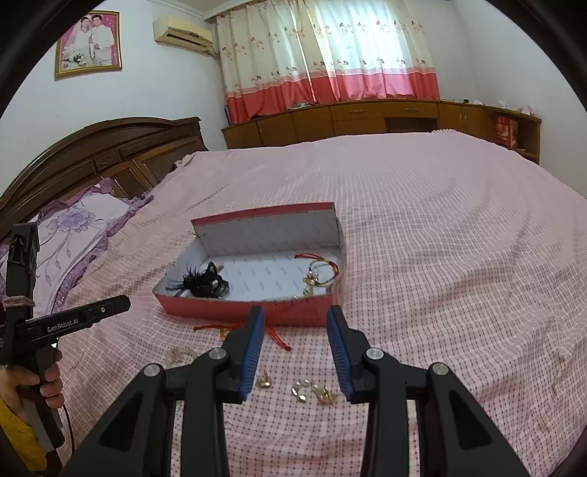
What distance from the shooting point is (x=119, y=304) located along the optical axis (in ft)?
0.60

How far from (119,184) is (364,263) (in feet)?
3.94

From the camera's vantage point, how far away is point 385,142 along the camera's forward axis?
875 mm

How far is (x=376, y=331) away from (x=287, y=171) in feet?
2.22

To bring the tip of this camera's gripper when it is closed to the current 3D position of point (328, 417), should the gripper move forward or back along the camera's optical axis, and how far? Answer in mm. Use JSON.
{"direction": "forward", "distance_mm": 30}

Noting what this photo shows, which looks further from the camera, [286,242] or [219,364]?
[286,242]

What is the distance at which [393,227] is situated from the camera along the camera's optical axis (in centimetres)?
36.1

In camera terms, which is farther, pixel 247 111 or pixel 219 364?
pixel 247 111

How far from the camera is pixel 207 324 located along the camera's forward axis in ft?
0.92

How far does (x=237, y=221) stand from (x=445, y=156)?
2.486ft

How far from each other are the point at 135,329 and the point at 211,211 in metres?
0.42

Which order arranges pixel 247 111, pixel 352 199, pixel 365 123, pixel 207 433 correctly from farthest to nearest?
1. pixel 247 111
2. pixel 365 123
3. pixel 352 199
4. pixel 207 433

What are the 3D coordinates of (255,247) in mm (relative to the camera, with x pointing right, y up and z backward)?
(-71, 13, -408)

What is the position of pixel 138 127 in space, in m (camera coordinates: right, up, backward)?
(-1.005, 0.822, -1.014)

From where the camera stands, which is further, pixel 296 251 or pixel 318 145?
pixel 318 145

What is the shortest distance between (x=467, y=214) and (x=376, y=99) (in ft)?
6.60

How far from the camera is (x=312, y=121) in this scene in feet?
6.26

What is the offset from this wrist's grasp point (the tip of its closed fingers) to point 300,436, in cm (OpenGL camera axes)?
(0.4, -11.7, -1.5)

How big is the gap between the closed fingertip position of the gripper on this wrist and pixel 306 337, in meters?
0.12

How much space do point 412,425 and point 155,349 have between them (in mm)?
318

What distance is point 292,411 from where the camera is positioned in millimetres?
170

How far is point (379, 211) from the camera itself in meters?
0.41

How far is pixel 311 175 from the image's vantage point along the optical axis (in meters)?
0.68

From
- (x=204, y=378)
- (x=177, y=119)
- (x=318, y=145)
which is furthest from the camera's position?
(x=177, y=119)

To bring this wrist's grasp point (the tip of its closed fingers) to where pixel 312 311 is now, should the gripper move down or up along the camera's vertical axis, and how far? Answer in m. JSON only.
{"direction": "down", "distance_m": 0.025}

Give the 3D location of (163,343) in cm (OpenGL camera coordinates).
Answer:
(-18.3, -12.5, -26.0)

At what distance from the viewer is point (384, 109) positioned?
1.71 meters
